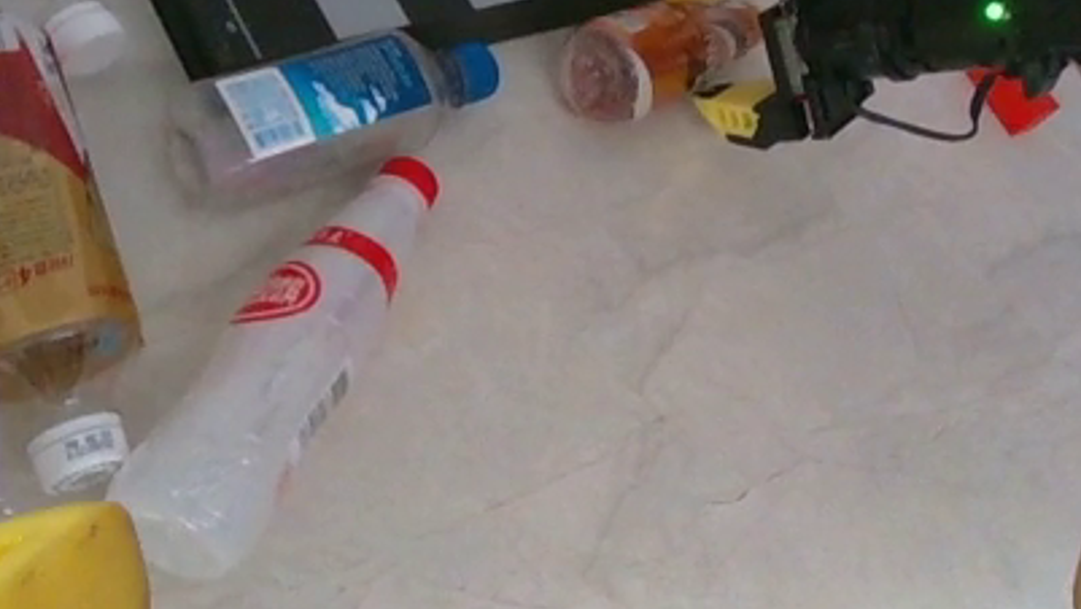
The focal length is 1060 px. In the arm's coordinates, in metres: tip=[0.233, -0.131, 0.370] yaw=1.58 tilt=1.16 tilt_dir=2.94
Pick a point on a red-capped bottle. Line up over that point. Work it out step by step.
Red-capped bottle: pixel (295, 332)
Where the gripper would land: below the picture
Gap right in the picture ≈ 0.008 m
Gap up in the picture ≈ 0.167 m
Picture right, in the arm's axes = (cos(yaw), sin(yaw)) = (cos(1.58), sin(1.58)) = (-0.009, 1.000)
Picture up, in the arm's axes = (-sin(yaw), cos(yaw)) = (-1.000, -0.009)
Move = gap right * picture right + gap up * picture up = 0.008 * (-0.009, 1.000) + 0.167 * (-1.000, -0.009) = (-0.167, 0.006) m
Goal = tip + move = (0.233, -0.131) + (-0.167, 0.006) = (0.066, -0.125) m
Length of the move = sqrt((-0.167)^2 + 0.006^2) = 0.167 m
Lined up to begin with (within 0.02 m)? 0.167 >= 0.02, so no
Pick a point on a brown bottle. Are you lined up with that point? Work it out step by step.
Brown bottle: pixel (25, 225)
Where the gripper would land: below the picture
Gap right in the picture ≈ -0.092 m
Gap up in the picture ≈ 0.182 m
Picture right, in the arm's axes = (cos(yaw), sin(yaw)) = (cos(1.58), sin(1.58)) = (-0.009, 1.000)
Picture up, in the arm's axes = (-sin(yaw), cos(yaw)) = (-1.000, -0.009)
Move = gap right * picture right + gap up * picture up = -0.092 * (-0.009, 1.000) + 0.182 * (-1.000, -0.009) = (-0.181, -0.094) m
Goal = tip + move = (0.233, -0.131) + (-0.181, -0.094) = (0.052, -0.225) m
Length of the move = sqrt((-0.181)^2 + (-0.094)^2) = 0.204 m
Lined up (within 0.02 m)? 0.204 >= 0.02, so no
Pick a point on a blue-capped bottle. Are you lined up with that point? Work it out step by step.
Blue-capped bottle: pixel (335, 103)
Where the gripper would land: below the picture
Gap right in the picture ≈ 0.006 m
Gap up in the picture ≈ 0.277 m
Picture right, in the arm's axes = (cos(yaw), sin(yaw)) = (cos(1.58), sin(1.58)) = (-0.009, 1.000)
Picture up, in the arm's axes = (-sin(yaw), cos(yaw)) = (-1.000, -0.009)
Move = gap right * picture right + gap up * picture up = 0.006 * (-0.009, 1.000) + 0.277 * (-1.000, -0.009) = (-0.277, 0.004) m
Goal = tip + move = (0.233, -0.131) + (-0.277, 0.004) = (-0.044, -0.127) m
Length of the move = sqrt((-0.277)^2 + 0.004^2) = 0.277 m
Lined up (within 0.02 m)? 0.277 >= 0.02, so no
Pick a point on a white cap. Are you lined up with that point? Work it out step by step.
White cap: pixel (84, 30)
Where the gripper would land: below the picture
Gap right in the picture ≈ -0.101 m
Gap up in the picture ≈ 0.293 m
Picture right, in the arm's axes = (cos(yaw), sin(yaw)) = (cos(1.58), sin(1.58)) = (-0.009, 1.000)
Picture up, in the arm's axes = (-sin(yaw), cos(yaw)) = (-1.000, -0.009)
Move = gap right * picture right + gap up * picture up = -0.101 * (-0.009, 1.000) + 0.293 * (-1.000, -0.009) = (-0.292, -0.104) m
Goal = tip + move = (0.233, -0.131) + (-0.292, -0.104) = (-0.059, -0.235) m
Length of the move = sqrt((-0.292)^2 + (-0.104)^2) = 0.310 m
Lined up (within 0.02 m)? 0.310 >= 0.02, so no
